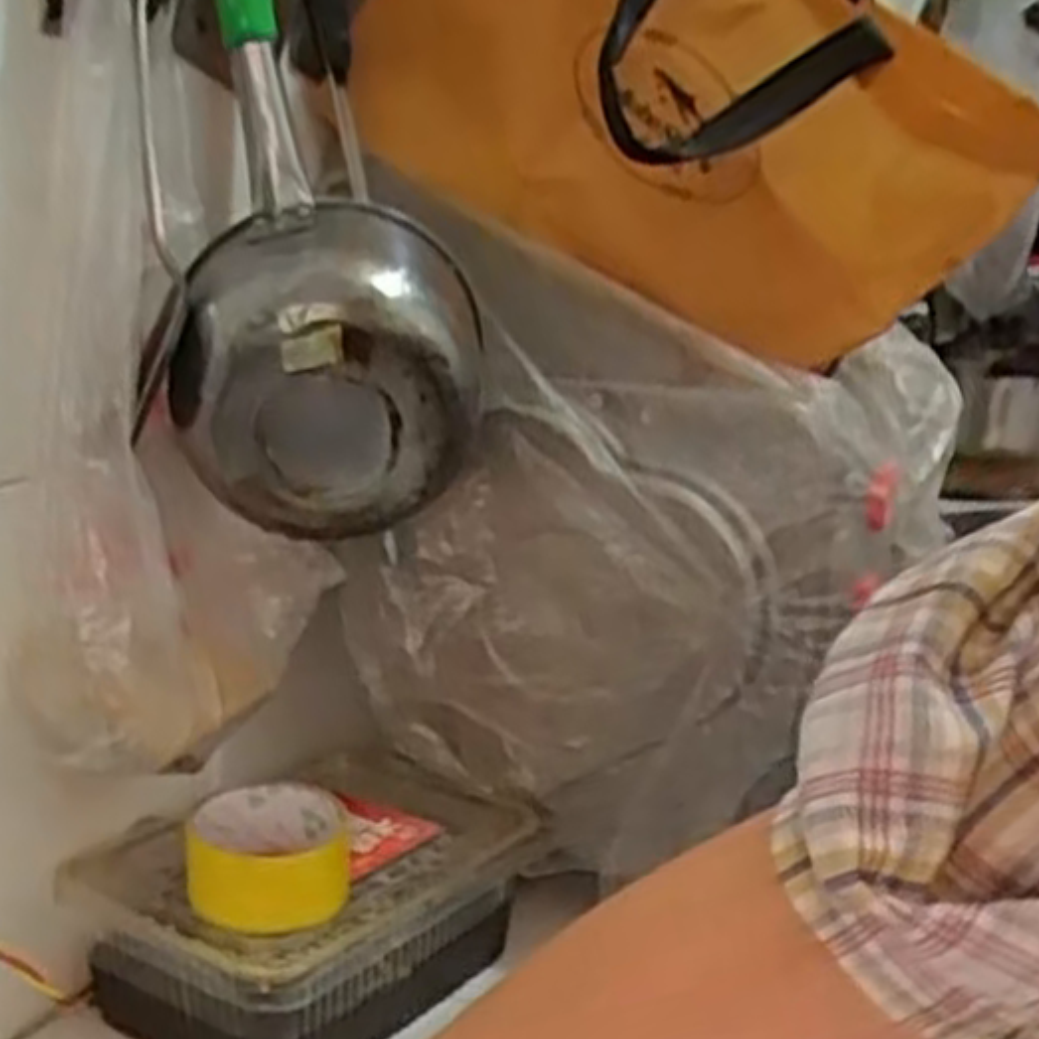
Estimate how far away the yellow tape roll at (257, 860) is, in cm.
74.8
